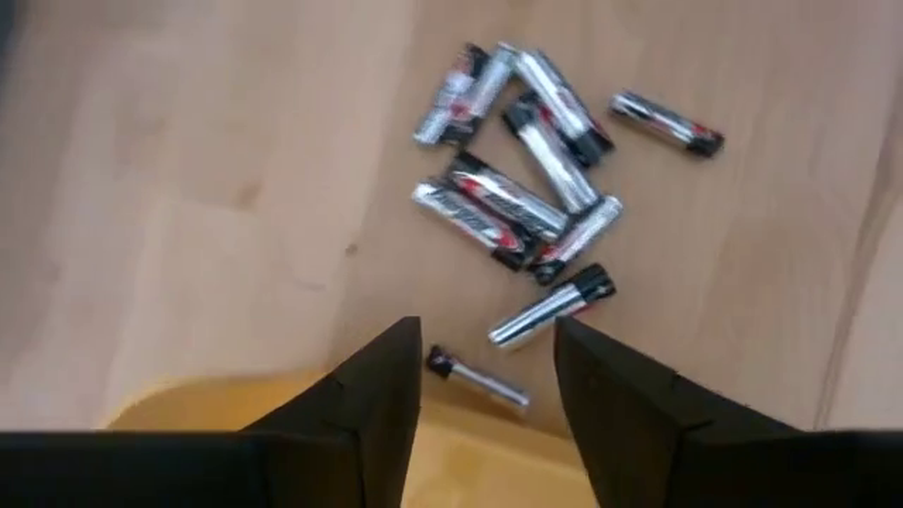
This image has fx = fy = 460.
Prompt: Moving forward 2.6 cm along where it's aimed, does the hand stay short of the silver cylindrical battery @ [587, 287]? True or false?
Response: true

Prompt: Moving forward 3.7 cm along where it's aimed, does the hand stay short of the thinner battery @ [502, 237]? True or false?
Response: true

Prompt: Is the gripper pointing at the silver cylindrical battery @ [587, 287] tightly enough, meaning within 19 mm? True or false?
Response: false

